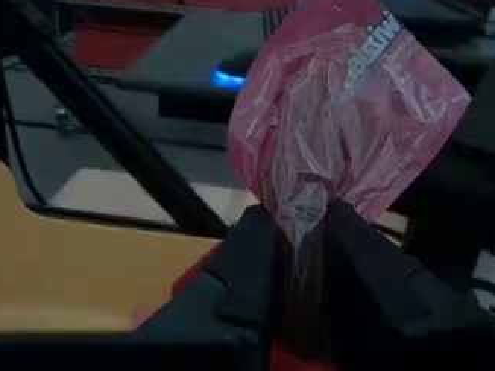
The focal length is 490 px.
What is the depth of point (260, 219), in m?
0.096
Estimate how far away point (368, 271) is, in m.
0.073
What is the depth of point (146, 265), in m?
0.345
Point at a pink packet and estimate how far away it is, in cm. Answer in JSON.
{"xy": [343, 110], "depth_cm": 10.0}
